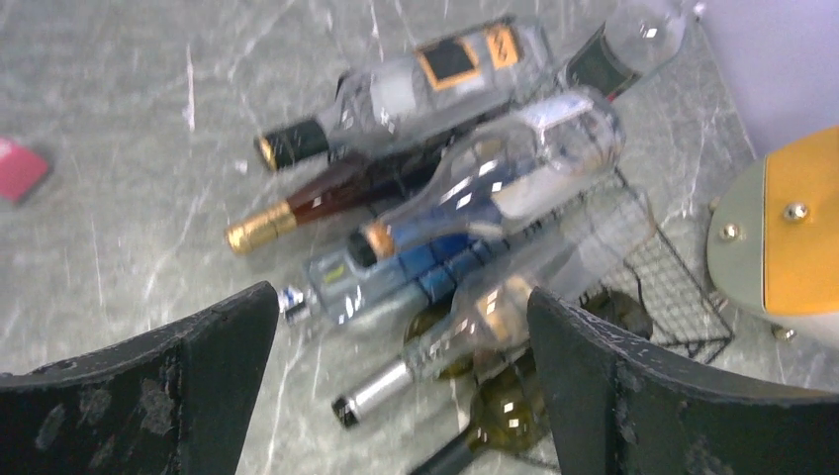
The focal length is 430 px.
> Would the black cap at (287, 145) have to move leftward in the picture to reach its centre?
No
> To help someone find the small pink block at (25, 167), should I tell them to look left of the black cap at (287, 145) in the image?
Yes
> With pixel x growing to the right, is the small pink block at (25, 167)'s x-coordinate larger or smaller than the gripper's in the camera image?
Smaller
